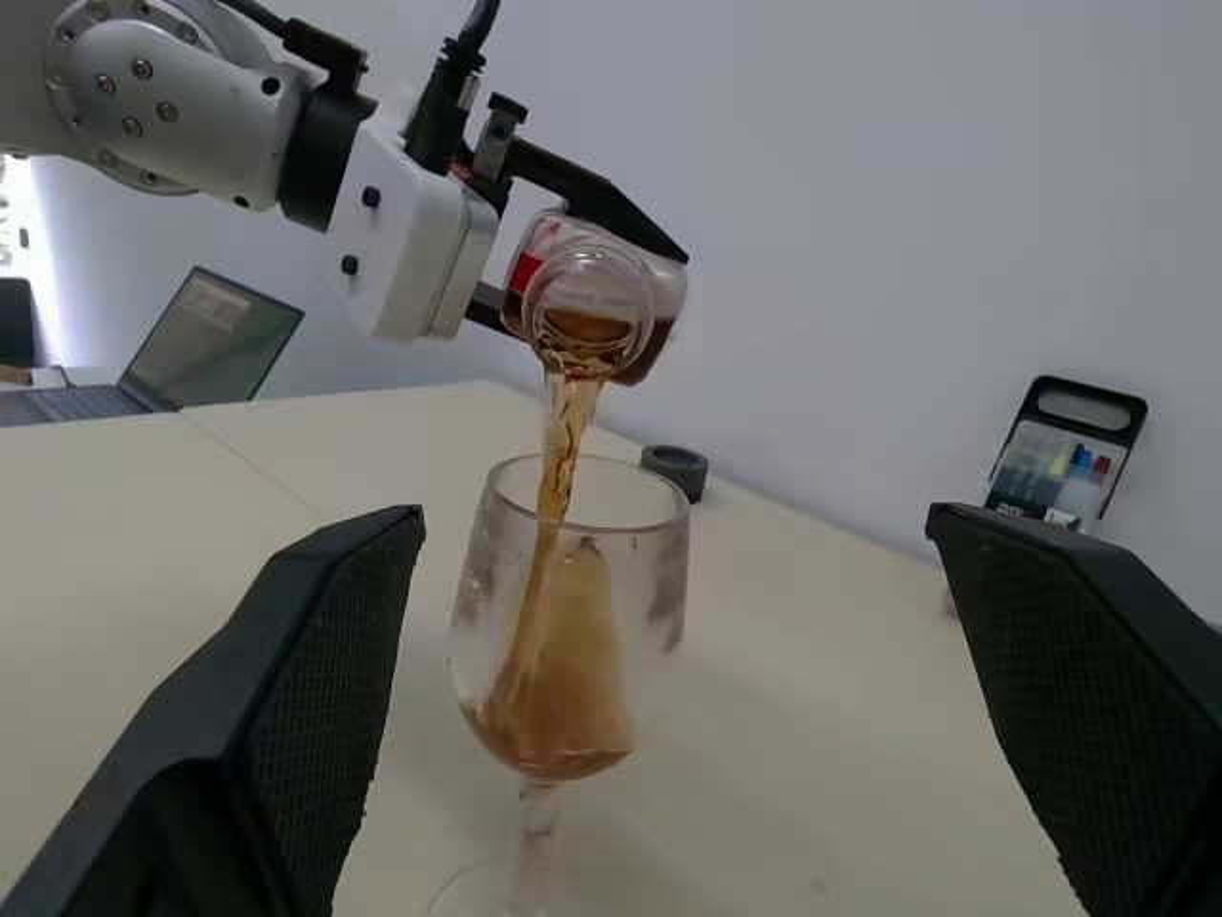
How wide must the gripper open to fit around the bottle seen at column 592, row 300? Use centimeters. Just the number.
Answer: 5.7
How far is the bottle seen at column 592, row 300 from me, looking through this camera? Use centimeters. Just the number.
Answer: 23.1
